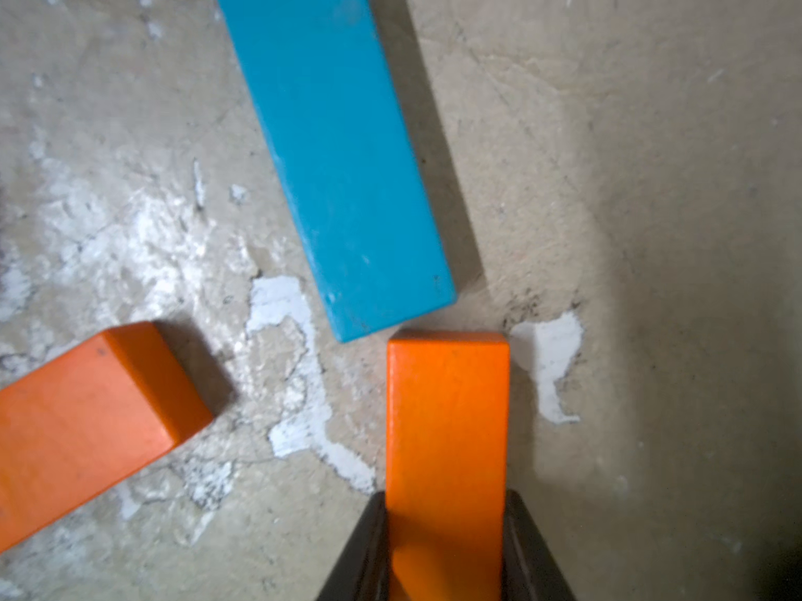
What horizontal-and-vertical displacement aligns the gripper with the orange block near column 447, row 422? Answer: Adjust 1 millimeter right and 30 millimeters up.
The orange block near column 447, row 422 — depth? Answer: I'd say 81 millimeters.
